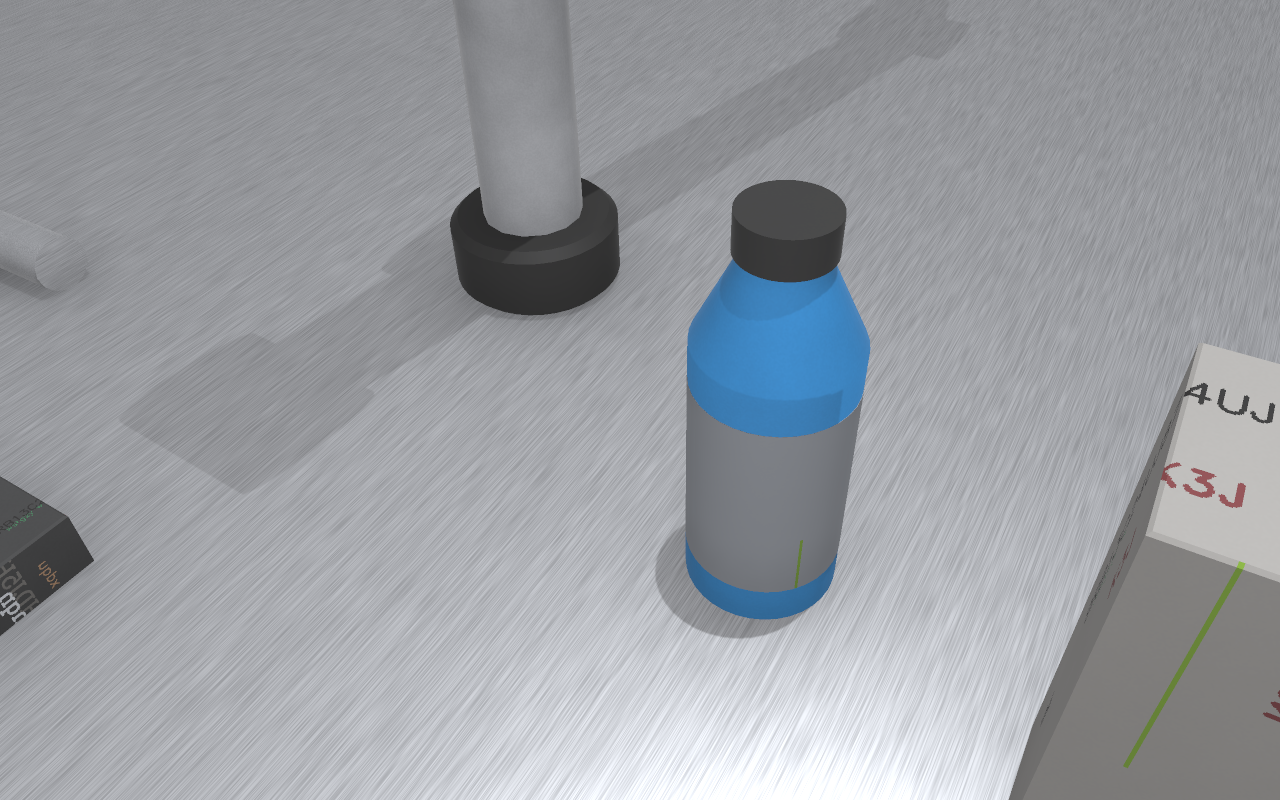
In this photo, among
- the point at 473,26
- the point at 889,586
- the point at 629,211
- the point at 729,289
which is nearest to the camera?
the point at 729,289

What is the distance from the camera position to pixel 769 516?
312 millimetres

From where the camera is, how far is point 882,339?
1.499ft

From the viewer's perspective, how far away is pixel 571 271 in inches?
18.14

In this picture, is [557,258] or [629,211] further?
[629,211]

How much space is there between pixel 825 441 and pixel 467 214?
0.246m

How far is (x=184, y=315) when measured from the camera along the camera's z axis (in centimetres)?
48.3

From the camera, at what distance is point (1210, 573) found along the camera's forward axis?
0.174 meters

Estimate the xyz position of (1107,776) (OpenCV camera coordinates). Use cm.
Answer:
(10.0, 8.0, 21.9)

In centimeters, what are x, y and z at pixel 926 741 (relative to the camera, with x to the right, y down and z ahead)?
(8.7, 10.4, 31.2)

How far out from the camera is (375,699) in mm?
328

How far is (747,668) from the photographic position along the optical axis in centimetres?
33.3

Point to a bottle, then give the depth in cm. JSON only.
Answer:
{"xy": [773, 406], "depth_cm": 28.2}

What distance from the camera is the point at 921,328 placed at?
462mm

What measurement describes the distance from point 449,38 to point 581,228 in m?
0.322

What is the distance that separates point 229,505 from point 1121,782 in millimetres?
314

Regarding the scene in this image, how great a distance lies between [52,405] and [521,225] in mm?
214

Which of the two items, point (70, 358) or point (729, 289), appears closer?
point (729, 289)
